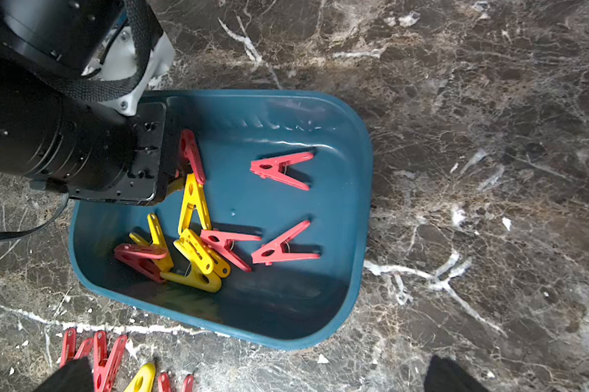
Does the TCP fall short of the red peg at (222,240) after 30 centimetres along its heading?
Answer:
No
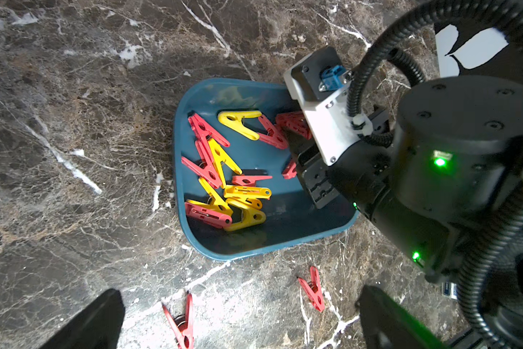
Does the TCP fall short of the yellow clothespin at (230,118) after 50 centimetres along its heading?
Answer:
No
